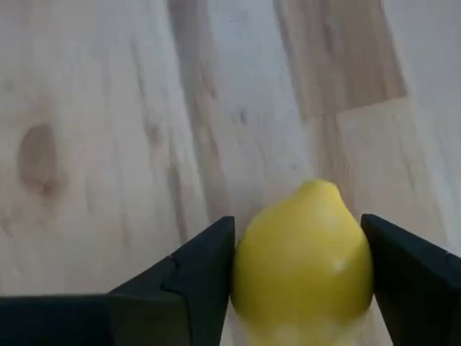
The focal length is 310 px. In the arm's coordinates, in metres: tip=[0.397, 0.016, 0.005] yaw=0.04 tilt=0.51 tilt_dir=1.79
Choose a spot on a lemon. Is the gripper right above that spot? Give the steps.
Lemon: at (302, 267)
Going straight down, the gripper lands at: (303, 225)
Offset right in the picture ≈ 0.000 m
Offset up in the picture ≈ -0.010 m
Picture right, in the arm's axes = (cos(yaw), sin(yaw)) = (cos(0.04), sin(0.04)) = (0.999, 0.040)
Picture up, in the arm's axes = (-sin(yaw), cos(yaw)) = (-0.040, 0.999)
Move = offset right × picture right + offset up × picture up = 0.000 × (0.999, 0.040) + (-0.010) × (-0.040, 0.999) = (0.000, -0.010) m
New position = tip + move = (0.397, 0.016) + (0.000, -0.010) = (0.397, 0.006) m
Length of the move = √(0.000² + (-0.010)²) = 0.010 m
Lined up (within 0.02 m)? 0.010 < 0.02, so yes
